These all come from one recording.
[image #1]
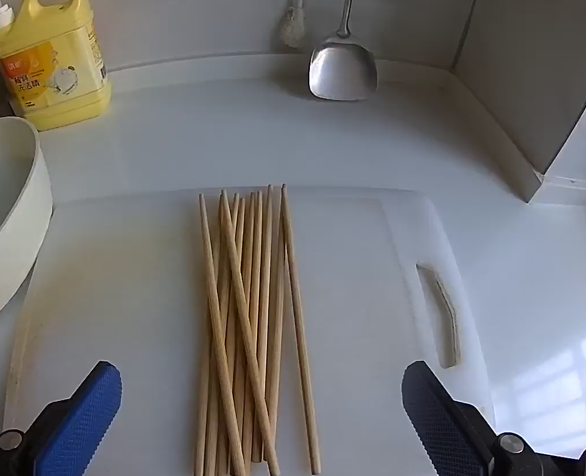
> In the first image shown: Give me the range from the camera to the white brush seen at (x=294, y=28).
432 millimeters
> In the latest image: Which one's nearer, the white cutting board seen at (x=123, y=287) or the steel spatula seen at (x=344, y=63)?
The white cutting board
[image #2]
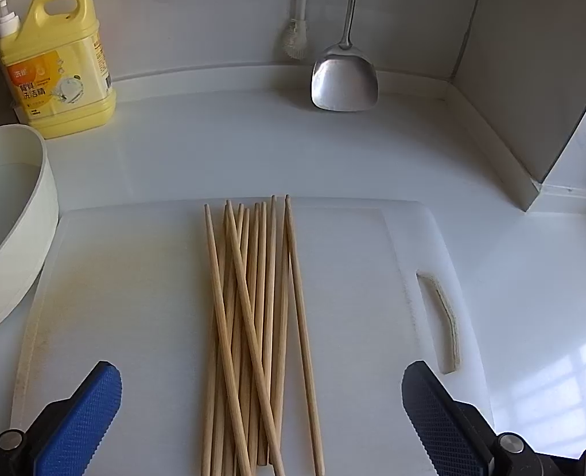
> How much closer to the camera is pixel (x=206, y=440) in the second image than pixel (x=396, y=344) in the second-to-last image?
54 millimeters
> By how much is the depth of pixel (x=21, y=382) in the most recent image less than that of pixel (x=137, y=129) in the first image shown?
195 millimeters
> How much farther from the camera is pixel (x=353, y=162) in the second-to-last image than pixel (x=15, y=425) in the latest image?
201 millimeters
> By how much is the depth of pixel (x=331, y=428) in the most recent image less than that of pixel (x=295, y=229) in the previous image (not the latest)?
90 millimeters
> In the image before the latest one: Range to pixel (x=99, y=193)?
331 millimeters
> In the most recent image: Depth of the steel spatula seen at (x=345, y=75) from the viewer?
434 millimeters
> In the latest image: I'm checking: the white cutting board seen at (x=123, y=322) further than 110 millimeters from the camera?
Yes
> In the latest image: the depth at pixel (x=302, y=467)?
199 millimeters
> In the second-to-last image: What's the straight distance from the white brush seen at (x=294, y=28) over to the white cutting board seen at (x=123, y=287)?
400 millimeters
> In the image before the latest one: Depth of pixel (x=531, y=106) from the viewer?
368 millimeters
